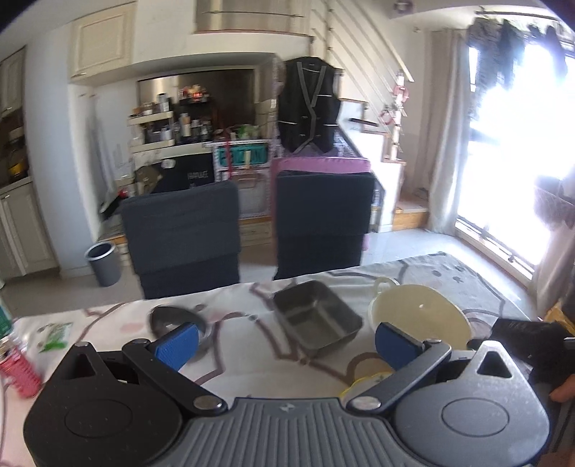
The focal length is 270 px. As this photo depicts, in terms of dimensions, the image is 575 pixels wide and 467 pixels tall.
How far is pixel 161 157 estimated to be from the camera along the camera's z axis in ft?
5.41

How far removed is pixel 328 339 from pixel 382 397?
14.39 inches

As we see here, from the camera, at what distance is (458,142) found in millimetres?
2071

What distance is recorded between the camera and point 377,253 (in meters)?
2.14

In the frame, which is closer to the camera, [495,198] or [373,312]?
[373,312]

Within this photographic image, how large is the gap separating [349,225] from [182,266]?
0.63m

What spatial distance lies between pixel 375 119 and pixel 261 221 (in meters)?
1.25

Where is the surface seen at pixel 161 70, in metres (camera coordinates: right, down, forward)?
(-0.932, -1.440, 1.462)

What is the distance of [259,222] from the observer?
2044mm

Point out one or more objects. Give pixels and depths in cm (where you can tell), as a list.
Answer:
- dark square bowl [316, 316]: 45.9 cm
- dark round bowl [173, 318]: 40.5 cm
- yellow plate [367, 383]
- green-white packet [54, 336]
- white cloth [252, 298]: 48.9 cm

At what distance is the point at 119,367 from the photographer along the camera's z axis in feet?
0.26

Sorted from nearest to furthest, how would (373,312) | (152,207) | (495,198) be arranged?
1. (373,312)
2. (152,207)
3. (495,198)

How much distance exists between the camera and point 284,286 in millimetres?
523

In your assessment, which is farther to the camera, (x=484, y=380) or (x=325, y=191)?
(x=325, y=191)

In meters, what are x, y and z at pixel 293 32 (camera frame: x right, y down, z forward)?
(0.048, -1.576, 1.330)

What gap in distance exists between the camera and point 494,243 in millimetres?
2109

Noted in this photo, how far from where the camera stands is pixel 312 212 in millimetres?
965

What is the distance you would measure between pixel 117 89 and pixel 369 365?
245.3 cm
